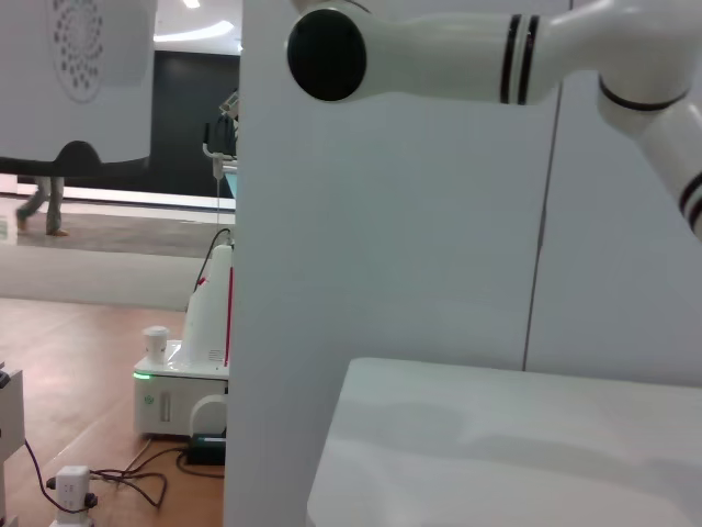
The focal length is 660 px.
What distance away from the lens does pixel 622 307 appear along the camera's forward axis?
81.1cm

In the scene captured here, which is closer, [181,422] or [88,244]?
[181,422]

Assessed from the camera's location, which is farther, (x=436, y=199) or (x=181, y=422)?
(x=181, y=422)

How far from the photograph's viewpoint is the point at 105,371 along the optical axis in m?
2.68

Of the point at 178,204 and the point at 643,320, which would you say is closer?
the point at 643,320

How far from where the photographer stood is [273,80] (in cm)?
78.3

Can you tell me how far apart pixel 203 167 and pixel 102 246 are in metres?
0.98

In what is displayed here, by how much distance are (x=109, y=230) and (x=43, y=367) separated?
267.7cm

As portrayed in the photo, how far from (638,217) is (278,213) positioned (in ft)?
1.41

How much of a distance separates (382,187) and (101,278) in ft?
11.97

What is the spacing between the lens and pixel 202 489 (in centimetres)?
188.8

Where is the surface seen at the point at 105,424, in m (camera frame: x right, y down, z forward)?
(-0.838, 0.527, 2.224)

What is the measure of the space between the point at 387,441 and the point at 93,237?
4.75 metres

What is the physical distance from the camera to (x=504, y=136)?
0.78 metres

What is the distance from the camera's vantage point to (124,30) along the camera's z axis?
275 mm

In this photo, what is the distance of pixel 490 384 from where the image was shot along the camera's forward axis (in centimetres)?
76.4

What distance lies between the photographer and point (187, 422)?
6.982 feet

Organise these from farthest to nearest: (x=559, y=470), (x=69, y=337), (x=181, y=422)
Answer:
(x=69, y=337) > (x=181, y=422) > (x=559, y=470)

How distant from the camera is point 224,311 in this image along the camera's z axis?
2.10 m

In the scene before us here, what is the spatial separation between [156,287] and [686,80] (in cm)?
384.5

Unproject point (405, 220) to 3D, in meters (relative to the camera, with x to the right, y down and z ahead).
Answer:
(0.057, -0.055, 0.804)

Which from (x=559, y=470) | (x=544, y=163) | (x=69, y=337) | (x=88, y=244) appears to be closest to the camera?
(x=559, y=470)

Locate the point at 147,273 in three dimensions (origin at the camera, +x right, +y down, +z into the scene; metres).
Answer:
(-1.347, 0.053, 4.261)
